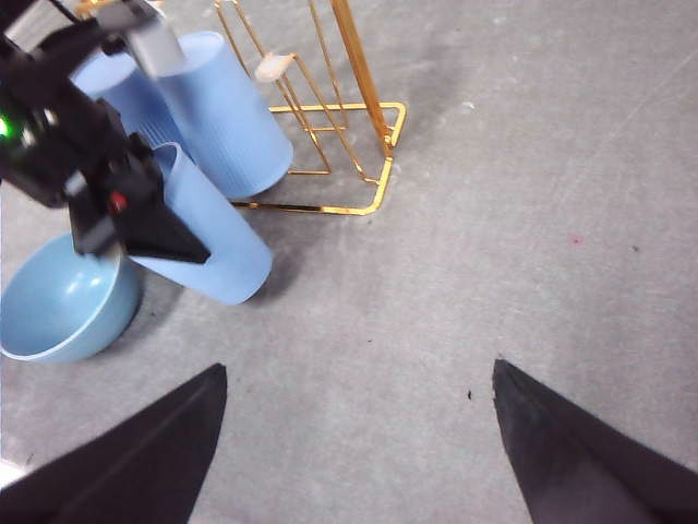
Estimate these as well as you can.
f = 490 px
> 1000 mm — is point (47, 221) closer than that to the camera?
Yep.
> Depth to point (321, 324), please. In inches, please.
It's 14.8 in away.
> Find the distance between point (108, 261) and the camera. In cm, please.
Estimated at 44.4 cm.
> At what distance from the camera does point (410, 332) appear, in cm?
35.0 cm.
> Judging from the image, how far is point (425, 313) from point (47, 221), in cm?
Close to 44.8 cm.
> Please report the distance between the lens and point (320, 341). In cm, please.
It's roughly 36.8 cm from the lens.
